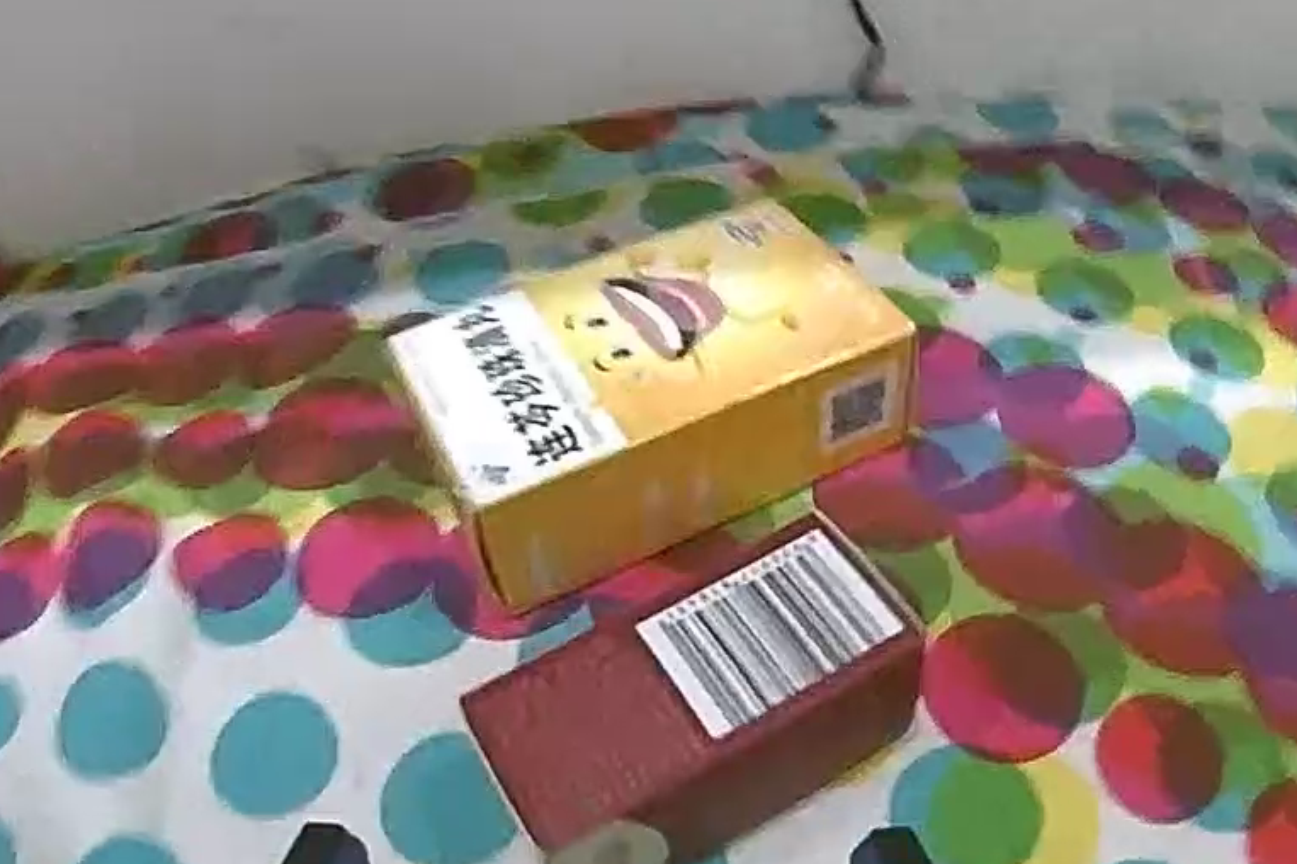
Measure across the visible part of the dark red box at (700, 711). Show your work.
Real size ≈ 6.1 cm
Edge pixels: (516, 814), (899, 600)
Size in pixels = sqrt((899 - 516)^2 + (814 - 600)^2) = 439 px
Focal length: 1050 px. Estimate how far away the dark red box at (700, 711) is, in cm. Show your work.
Distance = focal length * real size / size in pixels = 1050 * 6.1 / 439 = 14.6 cm
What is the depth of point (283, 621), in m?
0.192
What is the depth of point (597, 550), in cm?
18.2
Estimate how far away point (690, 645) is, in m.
0.144
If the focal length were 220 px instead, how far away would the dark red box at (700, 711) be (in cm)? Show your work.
Distance = focal length * real size / size in pixels = 220 * 6.1 / 439 = 3.1 cm
